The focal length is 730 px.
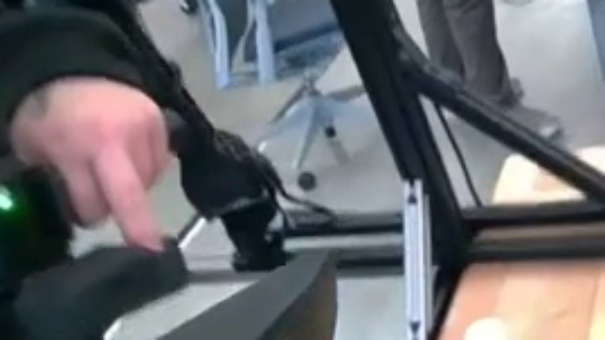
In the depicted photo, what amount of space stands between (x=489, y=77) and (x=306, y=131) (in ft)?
2.790

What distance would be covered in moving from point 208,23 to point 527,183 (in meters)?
2.035

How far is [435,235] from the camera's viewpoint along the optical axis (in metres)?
0.715

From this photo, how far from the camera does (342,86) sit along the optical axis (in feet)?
10.527

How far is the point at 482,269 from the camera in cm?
72.0

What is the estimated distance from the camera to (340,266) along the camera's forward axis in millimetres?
815

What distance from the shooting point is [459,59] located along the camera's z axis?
2434mm

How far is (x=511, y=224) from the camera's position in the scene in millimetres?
736

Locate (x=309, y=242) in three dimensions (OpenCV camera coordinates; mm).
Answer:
(12, 84, 873)

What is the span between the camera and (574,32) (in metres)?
2.929

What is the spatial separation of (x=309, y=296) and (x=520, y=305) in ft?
1.982

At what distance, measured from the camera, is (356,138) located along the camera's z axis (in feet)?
9.727

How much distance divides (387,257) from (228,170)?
0.195m

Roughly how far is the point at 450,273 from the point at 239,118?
2890mm

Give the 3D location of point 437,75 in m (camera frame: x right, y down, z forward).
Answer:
(0.118, -0.082, 0.627)

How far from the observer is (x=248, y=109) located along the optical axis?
11.811 feet

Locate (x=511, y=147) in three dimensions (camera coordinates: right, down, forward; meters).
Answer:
(0.185, -0.020, 0.630)
